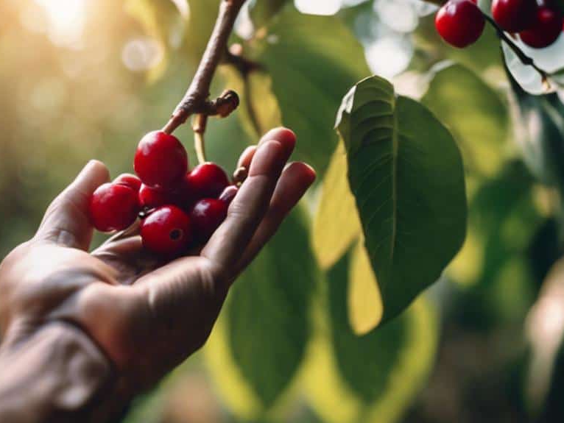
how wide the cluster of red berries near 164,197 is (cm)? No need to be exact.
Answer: Best guess: 5 cm.
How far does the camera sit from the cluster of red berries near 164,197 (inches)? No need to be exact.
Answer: I'd say 13 in.
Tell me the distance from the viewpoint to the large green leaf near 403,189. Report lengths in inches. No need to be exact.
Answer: Looks like 13 in.
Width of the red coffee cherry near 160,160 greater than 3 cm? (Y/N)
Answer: N
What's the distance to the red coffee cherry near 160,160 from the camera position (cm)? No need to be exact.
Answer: 30 cm from the camera.
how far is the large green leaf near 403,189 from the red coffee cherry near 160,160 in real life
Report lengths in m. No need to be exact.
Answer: They're about 0.08 m apart.
